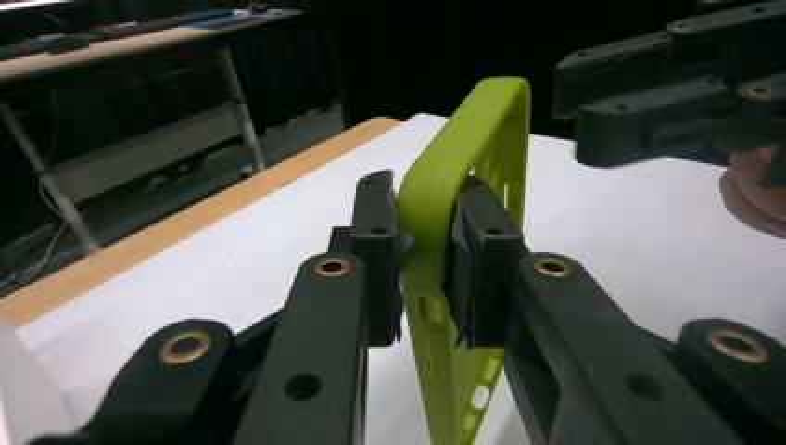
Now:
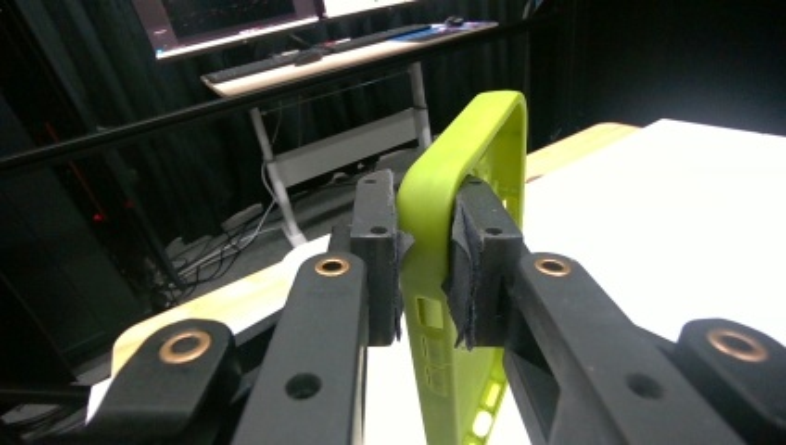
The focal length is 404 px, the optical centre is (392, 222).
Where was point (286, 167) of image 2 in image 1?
[72, 178]
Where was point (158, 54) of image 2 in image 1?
out of view
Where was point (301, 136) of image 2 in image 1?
[94, 137]
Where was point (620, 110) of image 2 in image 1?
[429, 98]
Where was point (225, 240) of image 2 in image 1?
[0, 275]
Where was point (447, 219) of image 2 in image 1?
moved
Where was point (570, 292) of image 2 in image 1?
on the gripper
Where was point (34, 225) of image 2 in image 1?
out of view
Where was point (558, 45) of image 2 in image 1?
[366, 35]
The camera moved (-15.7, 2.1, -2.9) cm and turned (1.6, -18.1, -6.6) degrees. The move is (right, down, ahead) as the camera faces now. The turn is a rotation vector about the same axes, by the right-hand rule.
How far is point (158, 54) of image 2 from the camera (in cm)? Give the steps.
Same point in image 1: out of view, so can't triangulate
Estimated depth: about 132.8 cm
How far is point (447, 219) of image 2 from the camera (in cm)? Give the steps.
Same point in image 1: it moved, so can't triangulate
Estimated depth: about 9.9 cm
